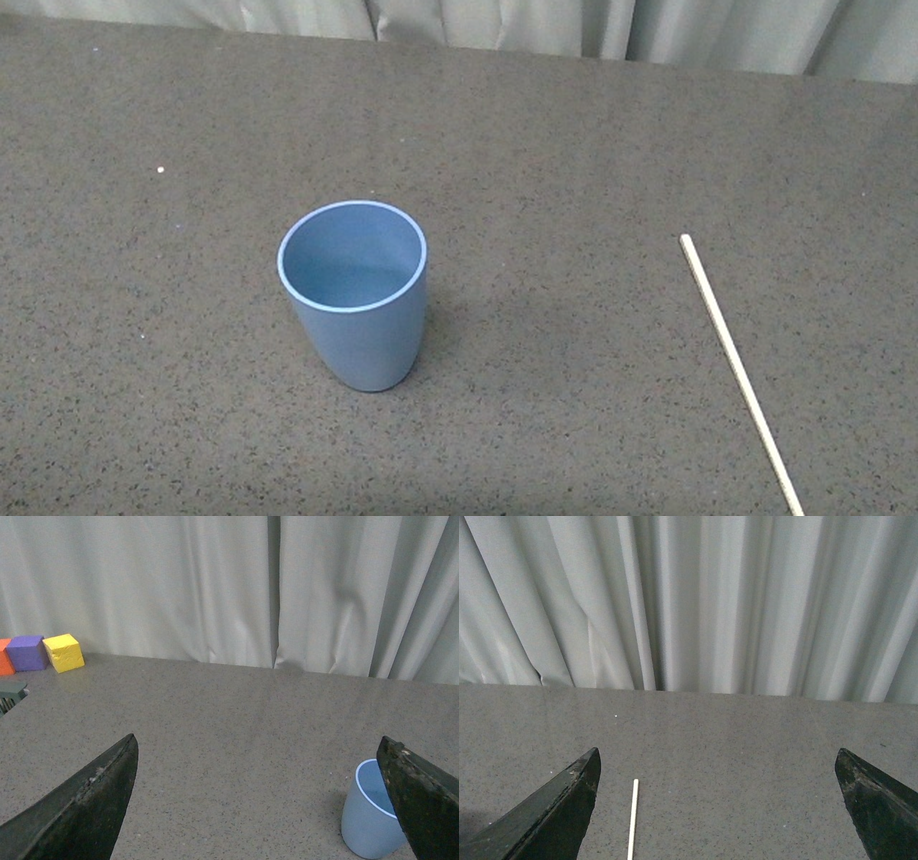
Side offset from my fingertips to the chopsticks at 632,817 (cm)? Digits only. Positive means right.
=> -8.6
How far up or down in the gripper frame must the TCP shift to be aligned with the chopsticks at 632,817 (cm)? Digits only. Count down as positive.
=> +28.0
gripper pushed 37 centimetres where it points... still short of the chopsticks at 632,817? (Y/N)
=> N
